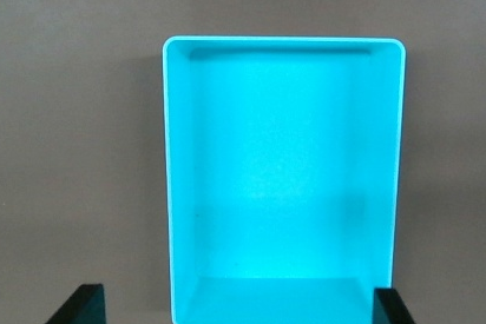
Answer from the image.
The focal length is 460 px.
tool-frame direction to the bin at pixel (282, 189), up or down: down
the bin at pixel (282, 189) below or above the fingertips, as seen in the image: above
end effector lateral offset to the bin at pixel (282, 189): right by 2.6 centimeters
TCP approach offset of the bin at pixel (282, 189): 39.9 centimeters
